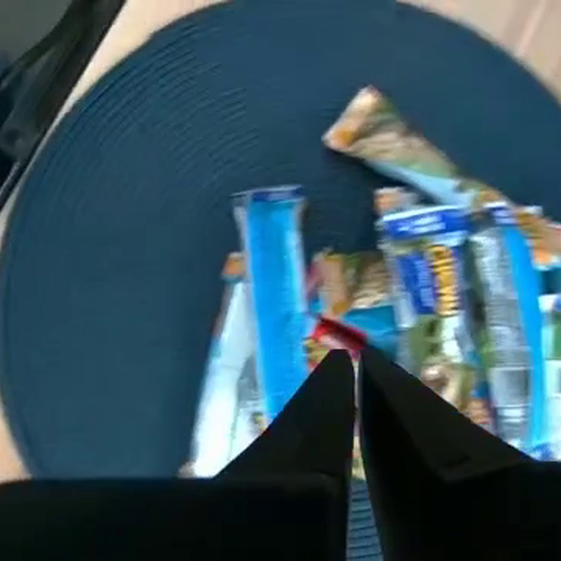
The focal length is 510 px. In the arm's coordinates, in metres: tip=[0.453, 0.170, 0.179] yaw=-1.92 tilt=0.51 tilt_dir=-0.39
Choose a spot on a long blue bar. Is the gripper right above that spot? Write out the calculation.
Long blue bar: pixel (270, 296)
Going straight down, the gripper lands at: (315, 362)
Error right in the picture: about -0.025 m
Error up in the picture: about 0.034 m
Picture right, in the arm's axes = (cos(yaw), sin(yaw)) = (cos(-1.92), sin(-1.92)) = (-0.342, -0.940)
Picture up, in the arm's axes = (-sin(yaw), cos(yaw)) = (0.940, -0.342)
Move = error right * picture right + error up * picture up = -0.025 * (-0.342, -0.940) + 0.034 * (0.940, -0.342) = (0.041, 0.012) m
Target = tip + move = (0.453, 0.170) + (0.041, 0.012) = (0.494, 0.182) m
Distance to move = sqrt(0.041^2 + 0.012^2) = 0.043 m
Lined up (within 0.02 m)? 0.043 >= 0.02, so no
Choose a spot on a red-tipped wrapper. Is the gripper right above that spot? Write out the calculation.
Red-tipped wrapper: pixel (334, 334)
Going straight down, the gripper lands at: (315, 362)
Error right in the picture: about 0.009 m
Error up in the picture: about 0.015 m
Picture right, in the arm's axes = (cos(yaw), sin(yaw)) = (cos(-1.92), sin(-1.92)) = (-0.342, -0.940)
Picture up, in the arm's axes = (-sin(yaw), cos(yaw)) = (0.940, -0.342)
Move = error right * picture right + error up * picture up = 0.009 * (-0.342, -0.940) + 0.015 * (0.940, -0.342) = (0.011, -0.014) m
Target = tip + move = (0.453, 0.170) + (0.011, -0.014) = (0.464, 0.156) m
Distance to move = sqrt(0.011^2 + (-0.014)^2) = 0.018 m
Lined up (within 0.02 m)? 0.018 < 0.02, so yes
